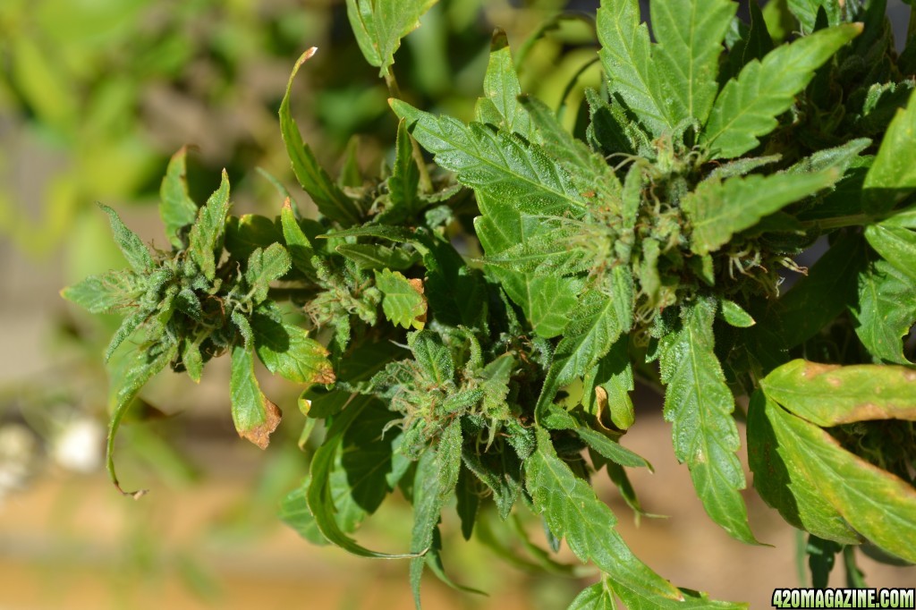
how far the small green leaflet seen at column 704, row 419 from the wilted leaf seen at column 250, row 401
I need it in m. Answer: approximately 0.105 metres
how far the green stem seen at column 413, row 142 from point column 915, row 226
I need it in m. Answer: approximately 0.119 metres
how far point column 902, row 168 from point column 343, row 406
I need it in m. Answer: approximately 0.143 metres
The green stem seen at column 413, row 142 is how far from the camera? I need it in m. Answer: approximately 0.260 metres
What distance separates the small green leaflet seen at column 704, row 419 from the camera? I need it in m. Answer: approximately 0.230 metres
